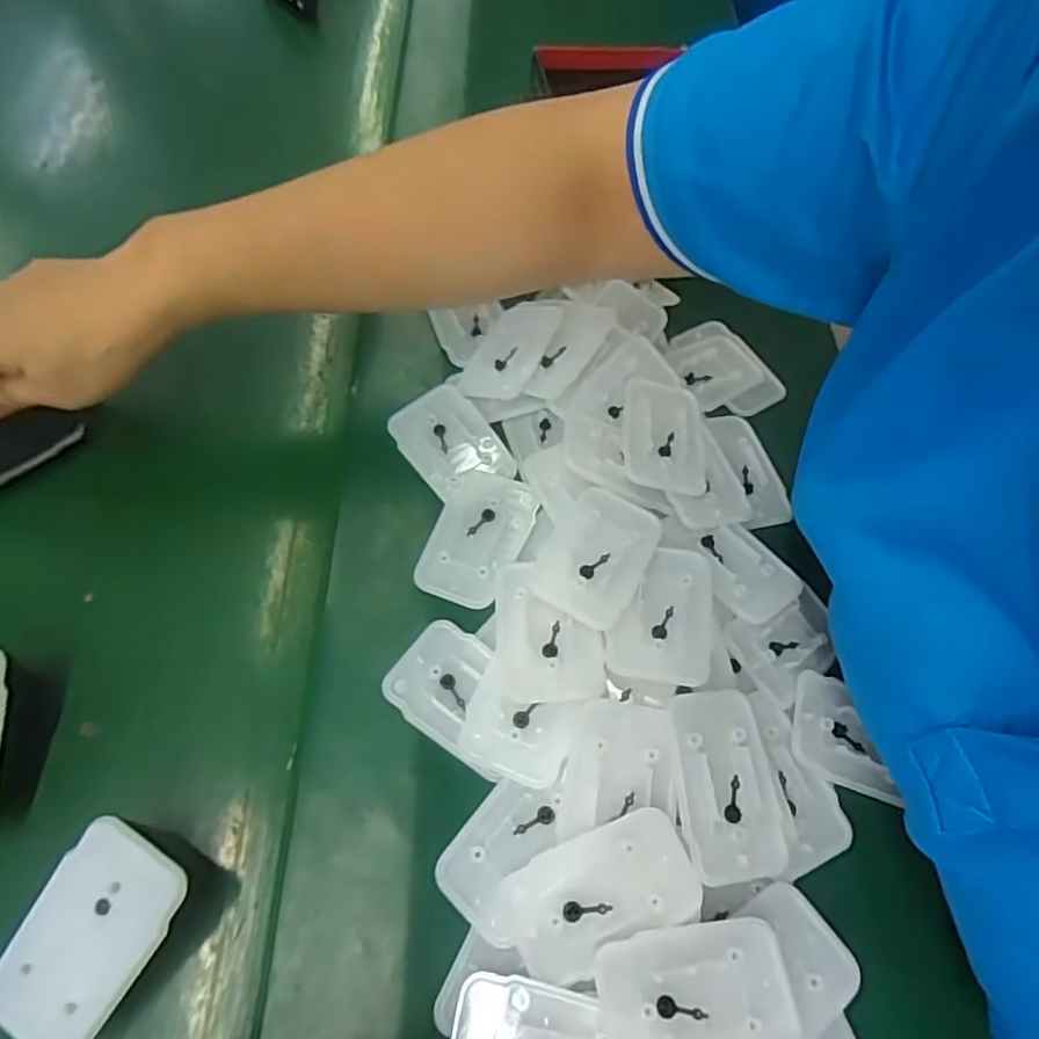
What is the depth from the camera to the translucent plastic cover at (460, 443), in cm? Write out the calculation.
Edges: (441, 384), (511, 479)
Real size across the line of sight ≈ 6.2 cm
Size in pixels = √((511 − 441)² + (479 − 384)²) = 118 px
Focal length ≈ 680 px
Distance = focal length × real size / size in pixels = 680 × 6.2 / 118 = 35.7 cm
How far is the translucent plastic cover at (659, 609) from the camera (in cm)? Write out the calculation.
Edges: (659, 547), (659, 683)
Real size across the line of sight ≈ 6.0 cm
Size in pixels = 683 − 547 = 136 px
Distance = focal length × real size / size in pixels = 680 × 6.0 / 136 = 30.0 cm
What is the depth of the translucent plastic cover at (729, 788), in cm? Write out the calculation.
Edges: (716, 691), (742, 882)
Real size across the line of sight ≈ 7.7 cm
Size in pixels = √((742 − 716)² + (882 − 691)²) = 193 px
Distance = focal length × real size / size in pixels = 680 × 7.7 / 193 = 27.1 cm
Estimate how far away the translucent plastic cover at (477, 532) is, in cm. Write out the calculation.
Edges: (506, 477), (449, 601)
Real size across the line of sight ≈ 6.6 cm
Size in pixels = √((506 − 449)² + (601 − 477)²) = 136 px
Distance = focal length × real size / size in pixels = 680 × 6.6 / 136 = 33.0 cm
